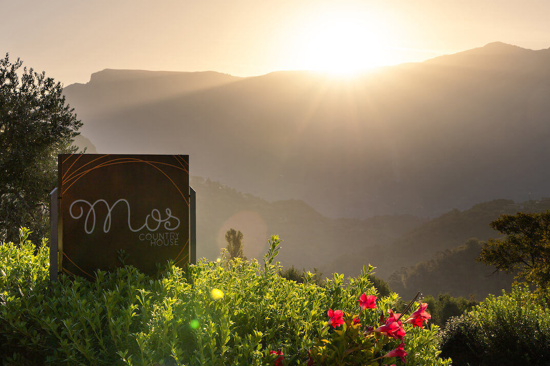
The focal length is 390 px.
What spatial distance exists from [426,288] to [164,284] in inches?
2877

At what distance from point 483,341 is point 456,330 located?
0.89 m

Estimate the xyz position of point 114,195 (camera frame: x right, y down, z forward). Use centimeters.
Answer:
(-164, 13, 393)

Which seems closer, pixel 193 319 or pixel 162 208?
pixel 193 319

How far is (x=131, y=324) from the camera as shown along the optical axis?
2.61 m

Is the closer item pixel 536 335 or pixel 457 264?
pixel 536 335

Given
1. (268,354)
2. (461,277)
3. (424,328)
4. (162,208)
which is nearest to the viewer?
(268,354)

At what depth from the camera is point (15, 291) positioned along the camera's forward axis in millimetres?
3365

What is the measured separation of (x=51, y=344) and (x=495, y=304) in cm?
1055

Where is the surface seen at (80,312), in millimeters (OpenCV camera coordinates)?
(-1334, 892, 2630)

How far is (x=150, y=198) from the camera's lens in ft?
13.2

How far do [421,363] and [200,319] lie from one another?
1.45 m

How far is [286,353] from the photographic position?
7.79 feet

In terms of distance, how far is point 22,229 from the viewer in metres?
4.95

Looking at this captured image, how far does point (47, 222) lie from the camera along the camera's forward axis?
13.7m

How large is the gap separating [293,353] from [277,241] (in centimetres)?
91

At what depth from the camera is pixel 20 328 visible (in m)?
2.75

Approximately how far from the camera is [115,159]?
12.9ft

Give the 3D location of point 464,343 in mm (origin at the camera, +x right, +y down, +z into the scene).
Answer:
(4808, 4080, 9961)

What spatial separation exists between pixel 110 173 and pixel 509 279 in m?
74.0

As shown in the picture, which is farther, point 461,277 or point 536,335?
point 461,277

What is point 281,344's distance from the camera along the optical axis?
2.43 metres

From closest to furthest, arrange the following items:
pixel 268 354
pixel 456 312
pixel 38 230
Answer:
pixel 268 354
pixel 38 230
pixel 456 312
